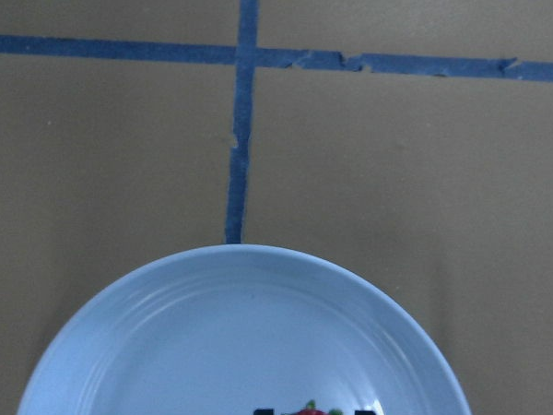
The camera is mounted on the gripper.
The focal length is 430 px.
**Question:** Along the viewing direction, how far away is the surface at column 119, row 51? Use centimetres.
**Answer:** About 21.4 centimetres from the camera.

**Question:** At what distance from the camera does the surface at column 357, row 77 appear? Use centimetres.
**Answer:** I'd estimate 21.1 centimetres.

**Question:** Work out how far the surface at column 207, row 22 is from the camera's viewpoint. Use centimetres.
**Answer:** The depth is 21.3 centimetres.

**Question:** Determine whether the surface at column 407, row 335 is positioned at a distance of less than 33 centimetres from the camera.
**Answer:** yep

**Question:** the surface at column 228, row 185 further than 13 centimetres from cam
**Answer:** yep

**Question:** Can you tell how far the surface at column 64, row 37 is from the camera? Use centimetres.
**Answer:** The surface at column 64, row 37 sits about 21.5 centimetres away.

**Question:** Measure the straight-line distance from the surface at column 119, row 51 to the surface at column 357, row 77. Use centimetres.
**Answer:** Estimated: 12.0 centimetres.

